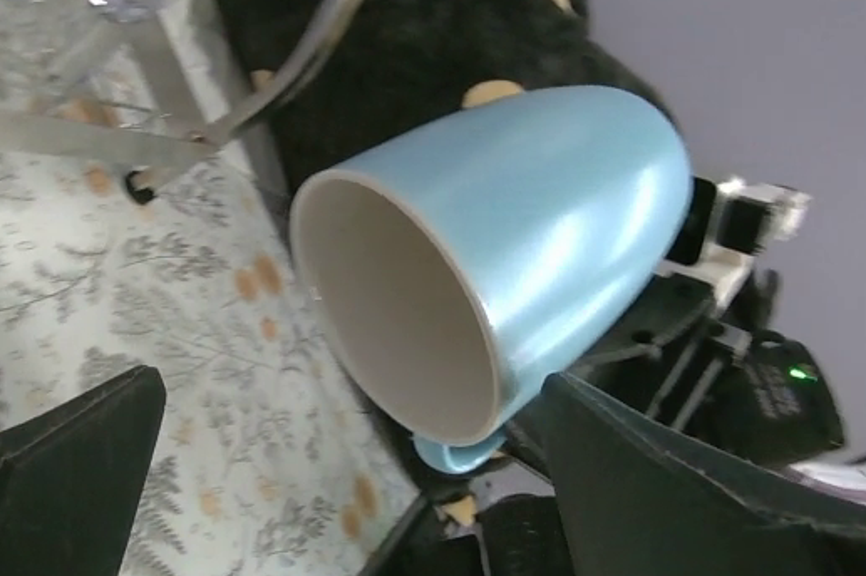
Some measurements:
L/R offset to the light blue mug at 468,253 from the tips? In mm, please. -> right by 27
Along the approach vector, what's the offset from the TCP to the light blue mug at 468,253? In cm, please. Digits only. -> 1.8
